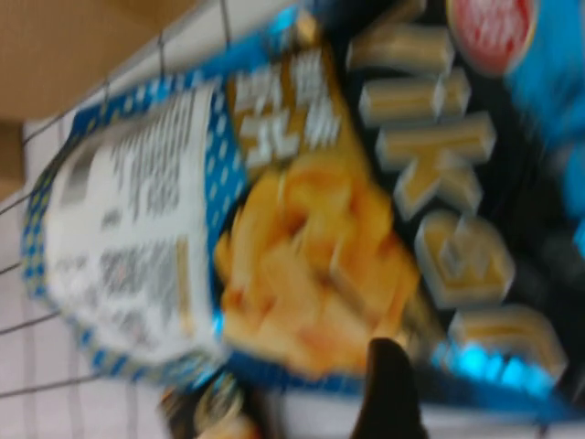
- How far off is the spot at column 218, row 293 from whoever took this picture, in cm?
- Its depth is about 19.7cm.
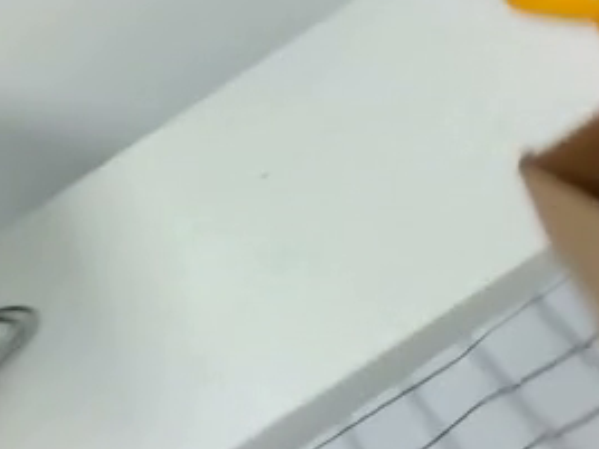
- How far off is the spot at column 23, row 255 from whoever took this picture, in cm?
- Its depth is about 114.9cm.
